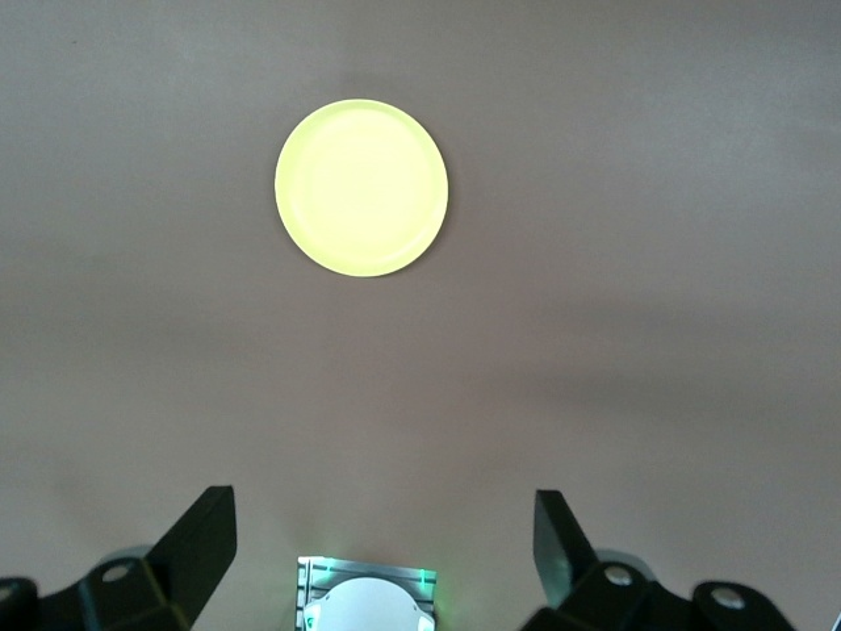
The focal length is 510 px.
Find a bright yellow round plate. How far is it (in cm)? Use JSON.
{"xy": [360, 178], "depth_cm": 55.3}
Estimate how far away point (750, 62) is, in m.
0.51
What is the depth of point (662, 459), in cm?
64.4
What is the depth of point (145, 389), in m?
0.63
